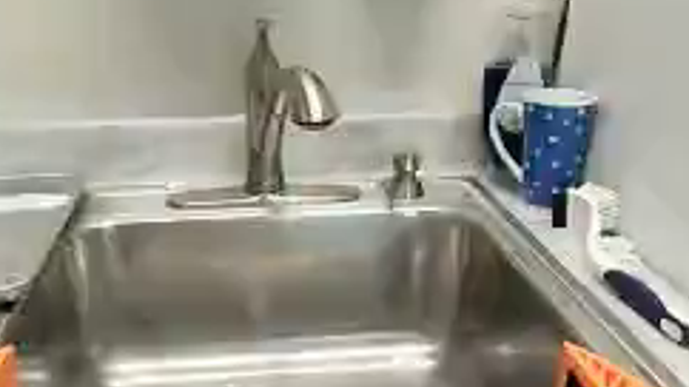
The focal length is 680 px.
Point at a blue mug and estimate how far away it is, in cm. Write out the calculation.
Pixel: (556, 112)
Edge pixels: (532, 204), (553, 89)
Apparent span = √((553 − 532)² + (204 − 89)²) = 117 px
Actual span ≈ 14.8 cm
Depth = focal length × actual span ÷ apparent span = 680 × 14.8 ÷ 117 = 86.0 cm
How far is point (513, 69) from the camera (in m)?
0.91
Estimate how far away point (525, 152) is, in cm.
88.3
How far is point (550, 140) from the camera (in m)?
0.85
